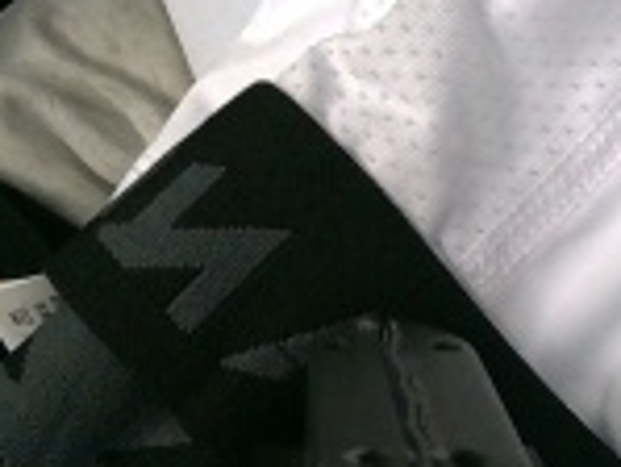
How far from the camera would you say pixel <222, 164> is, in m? Pixel <222, 164> sits about 0.123 m away.
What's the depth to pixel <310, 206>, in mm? I'd say 118 mm.
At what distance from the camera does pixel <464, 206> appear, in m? Estimated at 0.112 m.
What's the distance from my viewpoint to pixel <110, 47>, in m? The camera is 0.302 m from pixel <110, 47>.
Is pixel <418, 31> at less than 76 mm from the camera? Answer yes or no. no
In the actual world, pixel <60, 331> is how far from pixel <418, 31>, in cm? Roughly 6.6 cm.
